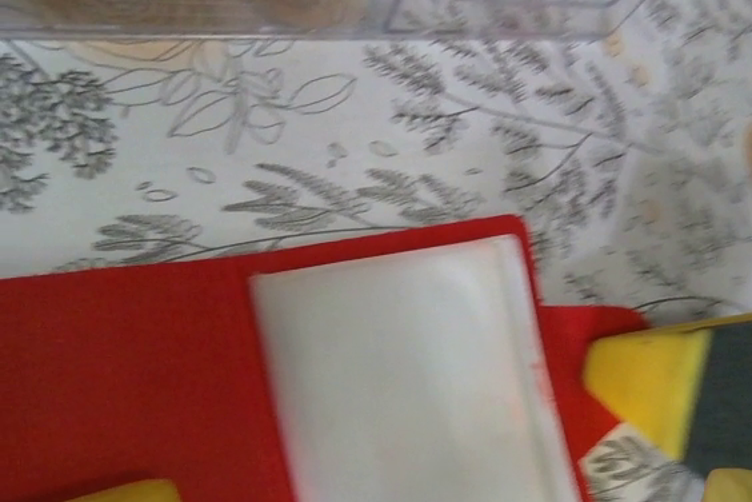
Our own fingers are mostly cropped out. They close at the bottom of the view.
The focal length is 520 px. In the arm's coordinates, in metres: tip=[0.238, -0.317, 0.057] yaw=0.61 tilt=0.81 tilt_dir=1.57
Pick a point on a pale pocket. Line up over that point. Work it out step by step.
Pale pocket: pixel (402, 390)
Where the gripper would land: (364, 479)
Error right in the picture: about 0.010 m
Error up in the picture: about 0.021 m
Picture right, in the arm's axes = (cos(yaw), sin(yaw)) = (cos(0.61), sin(0.61)) = (0.820, 0.573)
Picture up, in the arm's axes = (-sin(yaw), cos(yaw)) = (-0.573, 0.820)
Move = error right * picture right + error up * picture up = 0.010 * (0.820, 0.573) + 0.021 * (-0.573, 0.820) = (-0.004, 0.023) m
Goal = tip + move = (0.238, -0.317) + (-0.004, 0.023) = (0.234, -0.294) m
Distance to move = sqrt((-0.004)^2 + 0.023^2) = 0.023 m
Lined up before moving (within 0.02 m)? 0.023 >= 0.02, so no
